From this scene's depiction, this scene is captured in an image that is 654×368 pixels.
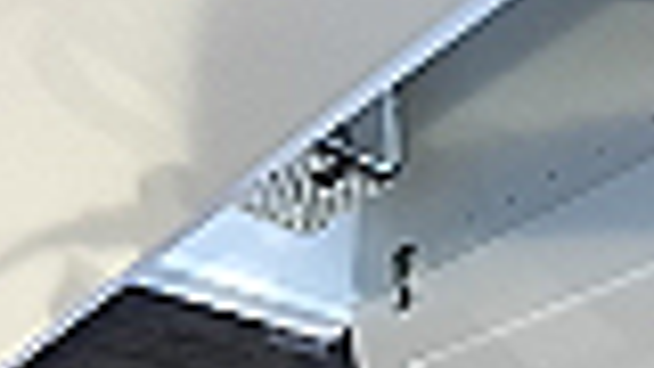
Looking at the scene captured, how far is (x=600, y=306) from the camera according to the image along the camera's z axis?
71.2 centimetres

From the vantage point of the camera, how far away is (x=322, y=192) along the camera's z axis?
0.97 metres

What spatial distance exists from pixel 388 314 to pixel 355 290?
7.9 cm

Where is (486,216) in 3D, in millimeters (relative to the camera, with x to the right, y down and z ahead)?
(187, 38, 847)

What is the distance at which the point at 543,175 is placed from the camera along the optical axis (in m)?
0.79

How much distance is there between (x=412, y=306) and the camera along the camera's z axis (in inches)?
36.77

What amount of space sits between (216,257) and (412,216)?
0.26m

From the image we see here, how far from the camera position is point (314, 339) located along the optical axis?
3.555 feet

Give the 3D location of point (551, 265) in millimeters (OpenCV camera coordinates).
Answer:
(243, 89, 774)

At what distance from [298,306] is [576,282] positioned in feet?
1.29

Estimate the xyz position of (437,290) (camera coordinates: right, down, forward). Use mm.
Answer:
(138, 132, 904)

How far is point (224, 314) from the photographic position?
39.84 inches

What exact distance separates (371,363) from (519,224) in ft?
0.96

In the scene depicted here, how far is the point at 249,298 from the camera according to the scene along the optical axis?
3.189 feet

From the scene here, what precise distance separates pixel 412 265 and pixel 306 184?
0.17 m

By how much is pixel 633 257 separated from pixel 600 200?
7.3 centimetres

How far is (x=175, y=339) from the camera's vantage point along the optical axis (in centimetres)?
95.1

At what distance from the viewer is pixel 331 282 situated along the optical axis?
1033 millimetres
